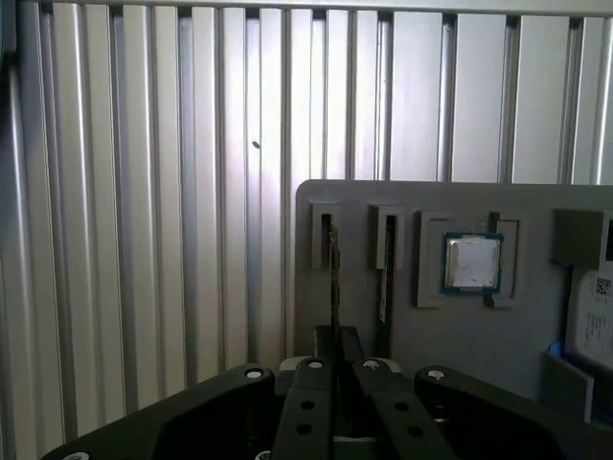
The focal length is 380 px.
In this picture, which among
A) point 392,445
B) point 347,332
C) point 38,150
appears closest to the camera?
point 392,445

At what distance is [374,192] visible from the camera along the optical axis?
227 mm

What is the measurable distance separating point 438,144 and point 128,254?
0.667 ft

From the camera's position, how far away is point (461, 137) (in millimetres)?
233

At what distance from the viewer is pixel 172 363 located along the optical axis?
9.51 inches

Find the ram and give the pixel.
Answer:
(332, 264)

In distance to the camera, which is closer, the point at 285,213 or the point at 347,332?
the point at 347,332

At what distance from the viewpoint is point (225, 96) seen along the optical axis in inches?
8.91

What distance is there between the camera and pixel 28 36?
0.219 metres

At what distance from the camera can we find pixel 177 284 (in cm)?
23.6

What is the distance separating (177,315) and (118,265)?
0.048 meters

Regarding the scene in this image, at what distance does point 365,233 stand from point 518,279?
0.312ft

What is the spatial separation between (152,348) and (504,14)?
0.985 ft

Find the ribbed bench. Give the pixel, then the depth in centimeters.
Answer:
[145, 240], 23.3 centimeters

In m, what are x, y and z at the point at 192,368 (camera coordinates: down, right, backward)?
(0.086, -0.074, -0.242)

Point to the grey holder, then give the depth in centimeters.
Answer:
[450,336], 23.8 centimeters

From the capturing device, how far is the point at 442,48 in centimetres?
22.8

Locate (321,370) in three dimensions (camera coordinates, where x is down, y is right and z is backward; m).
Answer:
(0.041, 0.004, -0.113)

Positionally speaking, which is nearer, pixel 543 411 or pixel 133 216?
pixel 543 411

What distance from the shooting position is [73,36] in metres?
0.220
